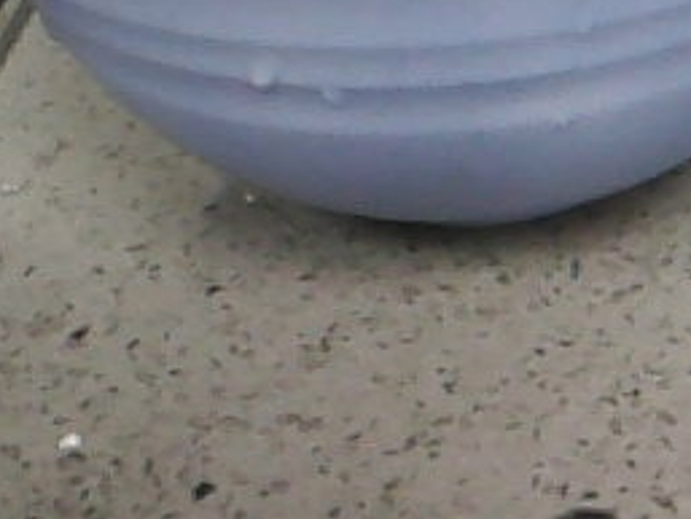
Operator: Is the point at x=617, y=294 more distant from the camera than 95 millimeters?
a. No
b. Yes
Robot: b. Yes
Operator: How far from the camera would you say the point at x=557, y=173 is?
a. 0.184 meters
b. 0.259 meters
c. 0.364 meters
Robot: a. 0.184 meters
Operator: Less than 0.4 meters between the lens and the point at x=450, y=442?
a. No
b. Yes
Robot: b. Yes
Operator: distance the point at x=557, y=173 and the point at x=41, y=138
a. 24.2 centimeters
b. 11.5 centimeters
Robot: b. 11.5 centimeters
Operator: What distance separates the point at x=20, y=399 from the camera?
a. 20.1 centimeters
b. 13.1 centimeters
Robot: a. 20.1 centimeters
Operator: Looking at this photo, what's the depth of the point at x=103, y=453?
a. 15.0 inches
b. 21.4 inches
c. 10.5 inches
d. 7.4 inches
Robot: d. 7.4 inches
